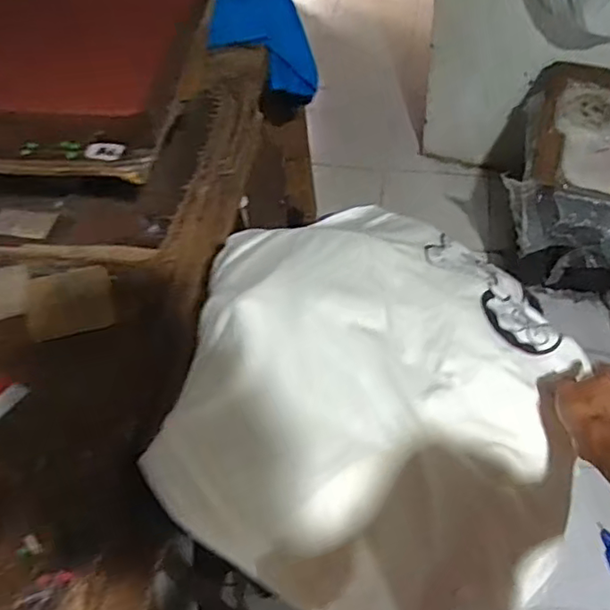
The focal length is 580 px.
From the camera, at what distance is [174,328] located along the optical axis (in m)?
0.88

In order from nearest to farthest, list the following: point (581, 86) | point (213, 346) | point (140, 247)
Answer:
point (213, 346) → point (140, 247) → point (581, 86)

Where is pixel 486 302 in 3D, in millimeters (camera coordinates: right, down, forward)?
(232, 2, 709)

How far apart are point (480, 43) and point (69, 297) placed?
178.5 cm

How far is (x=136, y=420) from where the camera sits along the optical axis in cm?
77.2

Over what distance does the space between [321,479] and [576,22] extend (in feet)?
5.65

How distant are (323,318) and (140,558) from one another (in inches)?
14.13

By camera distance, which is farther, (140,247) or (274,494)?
(140,247)

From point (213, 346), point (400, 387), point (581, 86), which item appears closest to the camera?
point (400, 387)

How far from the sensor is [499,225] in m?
2.07

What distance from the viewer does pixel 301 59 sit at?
1.46 meters

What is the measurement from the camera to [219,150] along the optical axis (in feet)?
3.71

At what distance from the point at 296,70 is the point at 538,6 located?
951 millimetres

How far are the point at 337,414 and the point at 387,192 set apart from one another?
196.0 centimetres

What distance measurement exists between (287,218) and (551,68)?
1.01 meters

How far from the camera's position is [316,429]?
633mm

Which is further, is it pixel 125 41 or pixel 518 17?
pixel 518 17

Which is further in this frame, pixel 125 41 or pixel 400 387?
pixel 125 41

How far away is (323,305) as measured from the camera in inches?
28.10

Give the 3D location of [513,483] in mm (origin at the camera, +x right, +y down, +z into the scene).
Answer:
(245, 210, 617)

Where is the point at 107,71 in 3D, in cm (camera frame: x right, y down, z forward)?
(-27.5, -32.4, 100.3)

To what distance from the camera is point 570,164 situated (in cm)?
166.6

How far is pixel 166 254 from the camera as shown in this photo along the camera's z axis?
93.3cm
